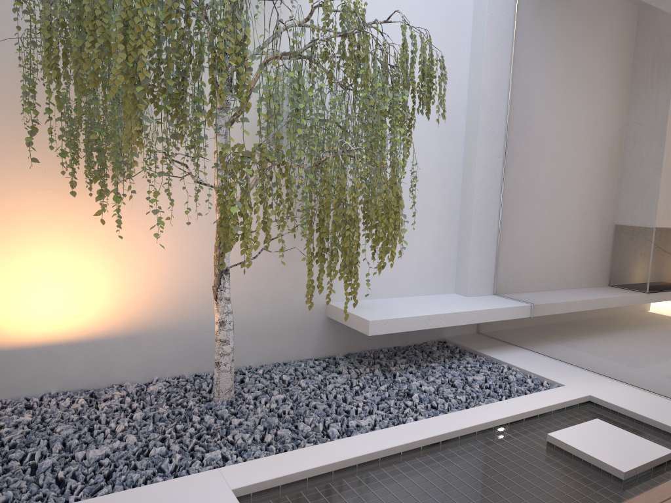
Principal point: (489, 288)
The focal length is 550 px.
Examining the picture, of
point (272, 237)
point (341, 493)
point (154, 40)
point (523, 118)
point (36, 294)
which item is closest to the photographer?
point (154, 40)

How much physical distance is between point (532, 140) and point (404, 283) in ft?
5.04

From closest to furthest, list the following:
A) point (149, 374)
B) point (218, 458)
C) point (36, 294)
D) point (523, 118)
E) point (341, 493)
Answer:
point (341, 493) < point (218, 458) < point (36, 294) < point (149, 374) < point (523, 118)

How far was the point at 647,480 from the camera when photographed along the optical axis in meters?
2.55

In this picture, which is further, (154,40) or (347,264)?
(347,264)

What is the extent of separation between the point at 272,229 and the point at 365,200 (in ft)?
4.32

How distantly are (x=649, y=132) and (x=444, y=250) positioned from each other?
1.93 metres

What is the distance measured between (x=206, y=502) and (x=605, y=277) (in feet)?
9.04

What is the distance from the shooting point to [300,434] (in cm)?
279

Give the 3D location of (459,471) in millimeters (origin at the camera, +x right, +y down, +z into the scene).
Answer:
(-127, 842, 2541)

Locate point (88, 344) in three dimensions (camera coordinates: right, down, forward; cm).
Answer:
(-234, 32, 321)

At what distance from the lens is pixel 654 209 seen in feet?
11.7

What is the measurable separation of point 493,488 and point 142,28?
2173mm

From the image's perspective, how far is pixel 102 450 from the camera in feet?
8.14

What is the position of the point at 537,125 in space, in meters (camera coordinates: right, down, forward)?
(0.35, -1.30, 4.37)

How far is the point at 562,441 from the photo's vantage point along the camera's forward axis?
2814 millimetres

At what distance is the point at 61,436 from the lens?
261 centimetres

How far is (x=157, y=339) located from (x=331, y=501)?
1.95m

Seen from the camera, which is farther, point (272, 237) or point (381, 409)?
point (272, 237)

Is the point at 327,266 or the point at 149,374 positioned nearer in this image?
the point at 327,266

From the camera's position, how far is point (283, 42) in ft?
11.9

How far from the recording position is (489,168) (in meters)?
4.61

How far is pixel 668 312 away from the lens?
138 inches
